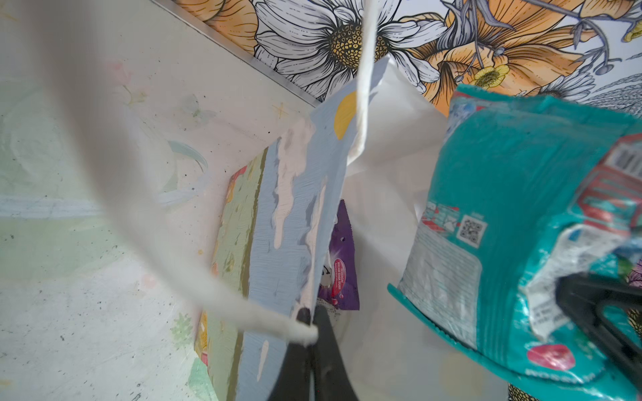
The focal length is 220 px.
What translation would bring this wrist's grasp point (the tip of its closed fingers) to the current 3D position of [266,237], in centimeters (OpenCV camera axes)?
(-3.1, -2.3, 5.7)

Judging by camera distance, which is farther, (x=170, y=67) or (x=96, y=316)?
(x=170, y=67)

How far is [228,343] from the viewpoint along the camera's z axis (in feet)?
0.553

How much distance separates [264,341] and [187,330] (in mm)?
207

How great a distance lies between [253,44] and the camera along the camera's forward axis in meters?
0.414

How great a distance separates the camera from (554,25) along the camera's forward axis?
33.8 centimetres

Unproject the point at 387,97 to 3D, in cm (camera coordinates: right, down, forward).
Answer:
(4.8, -5.8, 14.5)

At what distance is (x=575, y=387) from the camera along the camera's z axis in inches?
3.83

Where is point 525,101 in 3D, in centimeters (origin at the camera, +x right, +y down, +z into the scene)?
(11.1, -4.5, 11.8)

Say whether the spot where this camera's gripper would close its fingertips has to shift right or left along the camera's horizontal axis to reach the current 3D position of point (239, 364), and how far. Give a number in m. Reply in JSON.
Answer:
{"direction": "left", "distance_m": 0.045}

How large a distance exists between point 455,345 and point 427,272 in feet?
0.119

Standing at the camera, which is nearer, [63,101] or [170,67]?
[63,101]

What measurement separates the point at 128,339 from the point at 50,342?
0.188 ft

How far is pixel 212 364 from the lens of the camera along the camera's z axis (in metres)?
0.188

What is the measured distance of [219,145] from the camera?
338 millimetres

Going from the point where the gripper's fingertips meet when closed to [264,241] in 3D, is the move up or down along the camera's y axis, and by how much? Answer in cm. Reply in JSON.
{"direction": "up", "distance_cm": 2.1}

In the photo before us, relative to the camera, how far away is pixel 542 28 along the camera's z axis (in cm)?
34.2

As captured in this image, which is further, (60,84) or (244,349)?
(60,84)

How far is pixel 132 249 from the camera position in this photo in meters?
0.252

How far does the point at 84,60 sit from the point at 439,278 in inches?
16.17

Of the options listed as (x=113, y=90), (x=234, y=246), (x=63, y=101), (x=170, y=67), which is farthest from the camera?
(x=170, y=67)

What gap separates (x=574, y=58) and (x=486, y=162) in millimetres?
480

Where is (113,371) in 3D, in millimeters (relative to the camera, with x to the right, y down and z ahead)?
(-197, 165, 223)

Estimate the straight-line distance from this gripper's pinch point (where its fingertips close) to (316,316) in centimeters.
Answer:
1.2

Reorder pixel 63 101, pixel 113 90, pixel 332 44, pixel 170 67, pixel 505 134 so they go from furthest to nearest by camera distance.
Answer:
pixel 332 44
pixel 170 67
pixel 113 90
pixel 63 101
pixel 505 134

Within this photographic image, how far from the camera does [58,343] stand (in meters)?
0.206

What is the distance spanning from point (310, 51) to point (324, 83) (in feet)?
0.245
